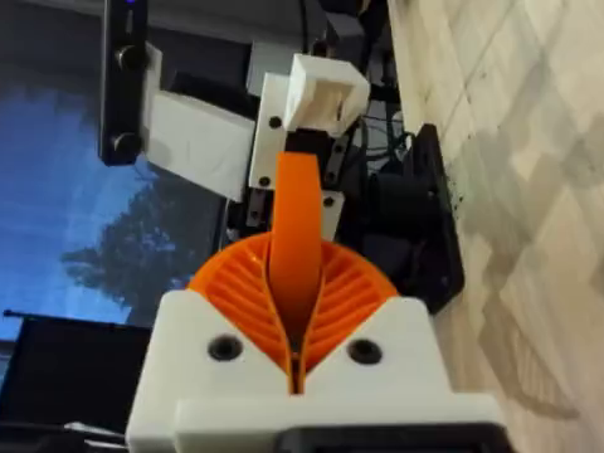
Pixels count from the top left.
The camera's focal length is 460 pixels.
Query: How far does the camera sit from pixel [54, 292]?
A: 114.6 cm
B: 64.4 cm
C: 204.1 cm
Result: C
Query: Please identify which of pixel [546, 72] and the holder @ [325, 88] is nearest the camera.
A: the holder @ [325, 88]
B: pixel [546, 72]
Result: A
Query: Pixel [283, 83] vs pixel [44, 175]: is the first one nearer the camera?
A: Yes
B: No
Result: A
